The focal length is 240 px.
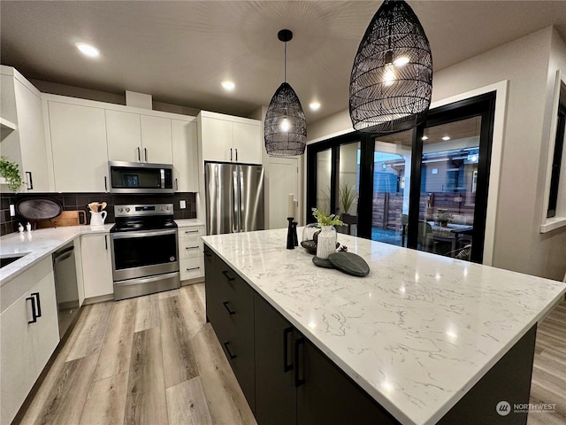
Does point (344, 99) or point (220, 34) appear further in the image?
point (344, 99)

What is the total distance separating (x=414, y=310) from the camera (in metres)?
0.88

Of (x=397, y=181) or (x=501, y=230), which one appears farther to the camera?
(x=397, y=181)

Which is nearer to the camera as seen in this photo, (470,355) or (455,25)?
(470,355)

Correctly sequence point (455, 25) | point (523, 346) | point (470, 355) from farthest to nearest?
1. point (455, 25)
2. point (523, 346)
3. point (470, 355)

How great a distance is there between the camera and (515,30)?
77.8 inches

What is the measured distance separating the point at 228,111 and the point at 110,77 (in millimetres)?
1656

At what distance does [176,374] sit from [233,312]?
73cm

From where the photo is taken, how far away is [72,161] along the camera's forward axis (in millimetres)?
2809

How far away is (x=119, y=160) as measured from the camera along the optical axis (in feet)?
10.0

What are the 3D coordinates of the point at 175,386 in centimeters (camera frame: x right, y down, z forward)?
(-73, 119, 162)

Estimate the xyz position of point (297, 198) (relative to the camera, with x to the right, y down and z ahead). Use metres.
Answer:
(0.29, -0.27, 4.69)

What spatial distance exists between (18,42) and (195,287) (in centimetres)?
302

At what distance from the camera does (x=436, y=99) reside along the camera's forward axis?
269 centimetres

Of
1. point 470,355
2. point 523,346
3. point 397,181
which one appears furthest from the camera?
point 397,181

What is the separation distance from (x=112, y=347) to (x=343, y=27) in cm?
331

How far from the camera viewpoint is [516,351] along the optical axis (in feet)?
2.93

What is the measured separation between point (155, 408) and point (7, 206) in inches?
105

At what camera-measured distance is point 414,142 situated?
2893 mm

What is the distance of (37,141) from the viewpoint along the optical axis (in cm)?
251

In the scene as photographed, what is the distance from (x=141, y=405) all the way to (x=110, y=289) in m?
1.80

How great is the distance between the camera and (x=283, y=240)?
2084 mm

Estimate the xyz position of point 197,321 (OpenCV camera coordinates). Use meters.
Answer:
(-0.86, 1.10, 2.40)
